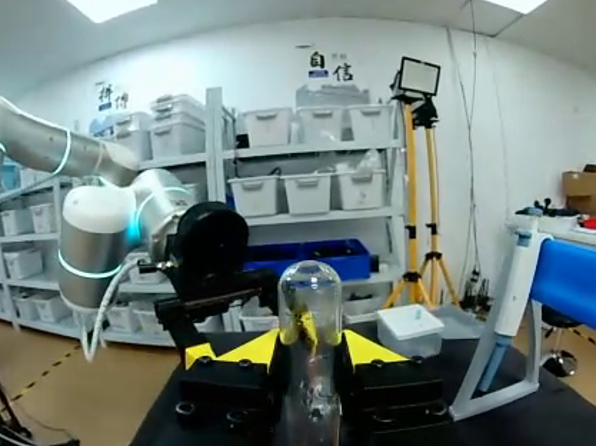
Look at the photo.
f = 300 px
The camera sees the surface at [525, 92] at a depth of 2.22 metres.
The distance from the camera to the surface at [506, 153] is 2.28 metres.
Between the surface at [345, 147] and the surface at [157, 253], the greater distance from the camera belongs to the surface at [345, 147].
